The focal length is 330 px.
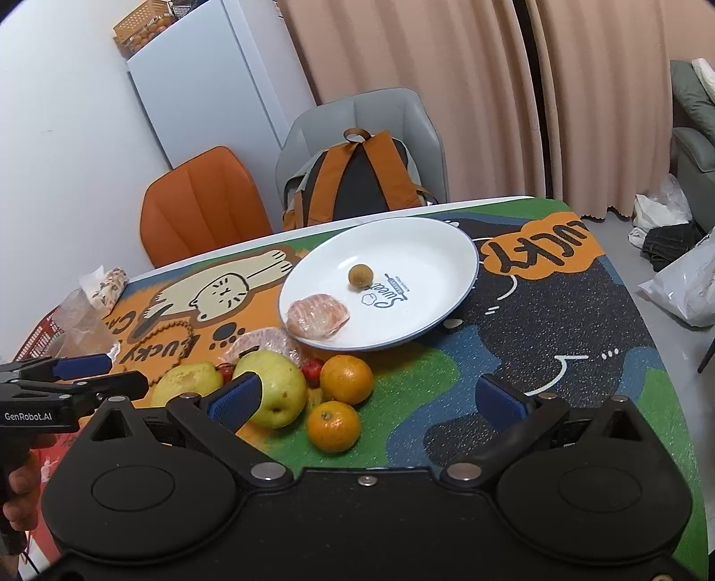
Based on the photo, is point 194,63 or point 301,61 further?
point 301,61

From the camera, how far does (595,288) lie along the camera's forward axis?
0.903 ft

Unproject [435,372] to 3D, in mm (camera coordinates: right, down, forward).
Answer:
(57, 64, 269)

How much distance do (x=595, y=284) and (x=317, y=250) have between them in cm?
31.9

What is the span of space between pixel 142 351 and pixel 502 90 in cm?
154.7

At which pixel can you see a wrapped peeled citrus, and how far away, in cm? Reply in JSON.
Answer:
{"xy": [317, 315], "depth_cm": 30.0}

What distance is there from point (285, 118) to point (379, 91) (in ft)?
1.243

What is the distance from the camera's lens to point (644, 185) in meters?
1.285

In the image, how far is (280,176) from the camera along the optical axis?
872mm

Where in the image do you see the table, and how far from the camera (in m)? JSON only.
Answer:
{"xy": [559, 349], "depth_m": 0.243}

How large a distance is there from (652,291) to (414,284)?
50.08 inches

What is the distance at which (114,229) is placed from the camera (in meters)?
0.881

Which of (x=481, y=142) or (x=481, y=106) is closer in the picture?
(x=481, y=106)

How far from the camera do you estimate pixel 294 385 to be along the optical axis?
24.5 cm

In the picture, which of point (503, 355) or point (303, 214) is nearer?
point (503, 355)

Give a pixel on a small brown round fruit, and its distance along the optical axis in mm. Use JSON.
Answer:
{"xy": [360, 276], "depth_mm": 359}

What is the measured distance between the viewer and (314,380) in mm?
283

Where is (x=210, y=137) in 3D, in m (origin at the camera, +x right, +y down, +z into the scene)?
(-0.578, -0.582, 1.031)

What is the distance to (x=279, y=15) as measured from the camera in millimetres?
1024

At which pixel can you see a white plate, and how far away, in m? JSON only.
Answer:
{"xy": [429, 250], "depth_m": 0.371}

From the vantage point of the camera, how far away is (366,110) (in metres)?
0.802
